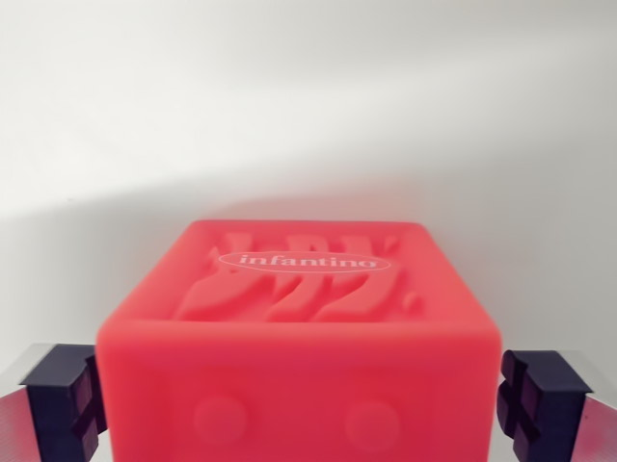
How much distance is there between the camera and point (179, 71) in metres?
0.103

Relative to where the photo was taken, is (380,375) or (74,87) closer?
(380,375)

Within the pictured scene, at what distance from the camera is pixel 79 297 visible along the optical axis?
0.118 metres

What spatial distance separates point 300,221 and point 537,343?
0.066 meters

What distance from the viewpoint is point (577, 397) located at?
0.087m

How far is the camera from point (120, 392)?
2.79 inches

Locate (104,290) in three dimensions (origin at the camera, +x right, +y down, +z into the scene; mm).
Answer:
(-50, 14, 117)

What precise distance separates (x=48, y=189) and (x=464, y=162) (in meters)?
0.093

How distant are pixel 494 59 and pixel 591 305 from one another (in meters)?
0.063

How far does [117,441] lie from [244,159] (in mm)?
60

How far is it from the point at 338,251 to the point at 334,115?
30mm

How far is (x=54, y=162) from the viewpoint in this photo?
4.27 inches

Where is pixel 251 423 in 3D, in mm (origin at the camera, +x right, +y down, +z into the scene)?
(-10, 28, 72)

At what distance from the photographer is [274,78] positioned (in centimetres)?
10.3

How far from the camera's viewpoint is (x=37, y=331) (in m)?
0.120

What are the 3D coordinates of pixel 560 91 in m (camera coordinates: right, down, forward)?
(0.052, -0.030, 0.104)

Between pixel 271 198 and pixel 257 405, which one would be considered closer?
pixel 257 405

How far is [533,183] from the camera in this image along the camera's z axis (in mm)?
110

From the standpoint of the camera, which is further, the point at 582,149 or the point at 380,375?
the point at 582,149

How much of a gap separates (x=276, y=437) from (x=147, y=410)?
1.9 cm

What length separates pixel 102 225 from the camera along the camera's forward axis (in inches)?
4.43
